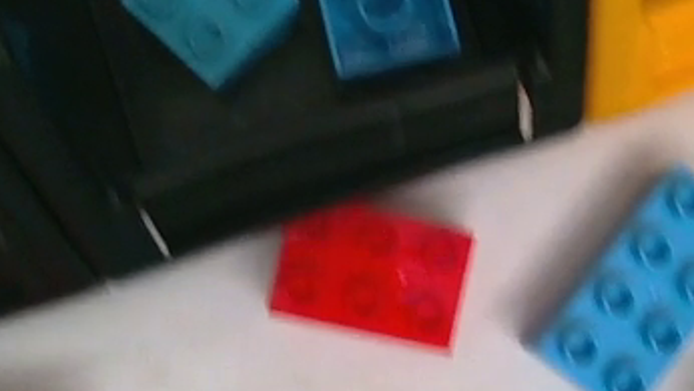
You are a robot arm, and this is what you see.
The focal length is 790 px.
1. If a zoomed-in crop is centered on the blue lego at (644,289) and I want it on the red lego at (372,277) instead, which way do I slide the crop, right or left?
Left.
2. If an object at the centre and the blue lego at (644,289) were listed from right to left, would the blue lego at (644,289) be listed after or before the centre object?
Before.
